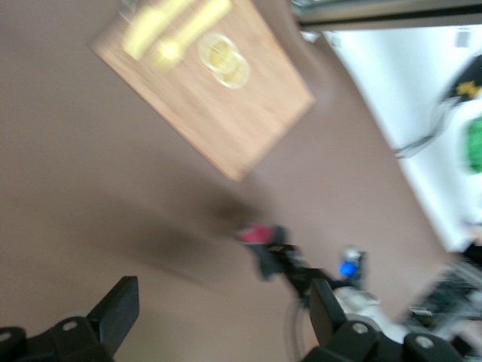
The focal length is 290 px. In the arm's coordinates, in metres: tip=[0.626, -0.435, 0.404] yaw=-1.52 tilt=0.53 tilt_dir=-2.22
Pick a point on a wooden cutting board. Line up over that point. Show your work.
Wooden cutting board: pixel (233, 126)
Going straight down, the gripper lands at: (141, 135)
Gap right in the picture ≈ 0.168 m
Gap up in the picture ≈ -0.002 m
Picture right, in the arm's axes = (cos(yaw), sin(yaw)) = (cos(-1.52), sin(-1.52)) = (0.051, -0.999)
Picture up, in the arm's axes = (-sin(yaw), cos(yaw)) = (0.999, 0.051)
Move = gap right · picture right + gap up · picture up = 0.168 · (0.051, -0.999) + (-0.002) · (0.999, 0.051) = (0.007, -0.168) m
Target = tip + move = (0.626, -0.435) + (0.007, -0.168) = (0.633, -0.603) m
Length of the move = √(0.007² + (-0.168)²) = 0.168 m
Lined up before the move (within 0.02 m)? 0.168 ≥ 0.02, so no
